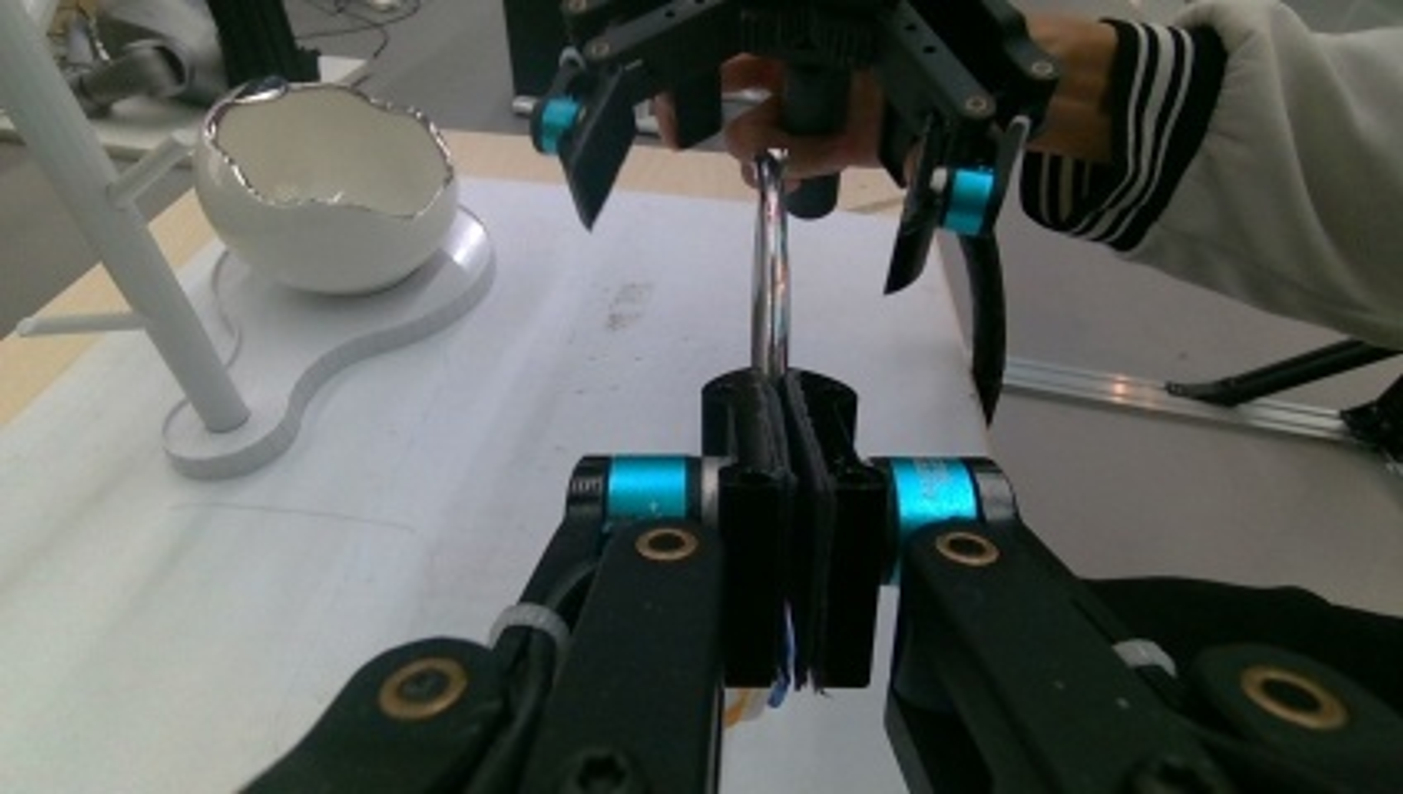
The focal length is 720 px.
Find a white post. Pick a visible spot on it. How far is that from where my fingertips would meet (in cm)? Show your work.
Where the fingertips would meet: at (762, 444), depth ~ 11.4 cm
White post: at (38, 97), depth ~ 23.9 cm
Ahead = object depth - fingertip depth = 23.9 - 11.4 = 12.5 cm
Right of the fingertips ~ -23.2 cm
Down from the fingertips ~ -10.8 cm
Straight-line distance = sqrt(ahead**2 + right**2 + down**2) = sqrt(12.5**2 + (-23.2)**2 + (-10.8)**2) = 28.5 cm
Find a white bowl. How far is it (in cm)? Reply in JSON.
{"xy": [322, 163], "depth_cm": 44.2}
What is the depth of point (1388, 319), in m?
0.326
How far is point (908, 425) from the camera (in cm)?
39.6
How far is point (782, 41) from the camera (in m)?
0.221
